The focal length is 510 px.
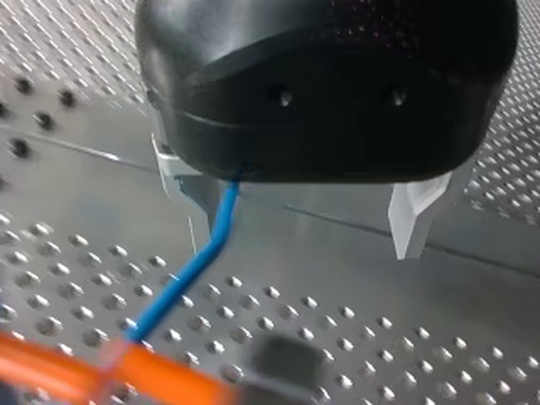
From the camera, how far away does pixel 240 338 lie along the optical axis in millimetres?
235

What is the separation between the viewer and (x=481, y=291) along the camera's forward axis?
295 millimetres

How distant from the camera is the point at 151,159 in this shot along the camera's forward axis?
315mm

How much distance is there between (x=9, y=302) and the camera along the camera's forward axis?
0.220 metres

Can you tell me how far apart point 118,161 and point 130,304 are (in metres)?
0.106

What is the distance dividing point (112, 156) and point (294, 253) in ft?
0.409

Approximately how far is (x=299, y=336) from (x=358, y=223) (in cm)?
9.8

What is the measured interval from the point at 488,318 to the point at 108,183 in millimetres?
223

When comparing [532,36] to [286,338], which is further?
[532,36]

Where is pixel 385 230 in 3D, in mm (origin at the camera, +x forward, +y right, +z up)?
(316, 71, -17)

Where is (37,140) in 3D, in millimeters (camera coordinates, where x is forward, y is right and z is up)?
(304, -137, 36)

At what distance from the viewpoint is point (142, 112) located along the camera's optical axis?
1.149ft

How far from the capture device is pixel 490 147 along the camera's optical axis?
0.425 m

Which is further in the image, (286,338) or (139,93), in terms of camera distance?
(139,93)

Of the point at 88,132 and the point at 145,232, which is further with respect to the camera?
the point at 88,132

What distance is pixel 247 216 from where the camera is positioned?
296mm

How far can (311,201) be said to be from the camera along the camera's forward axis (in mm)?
320
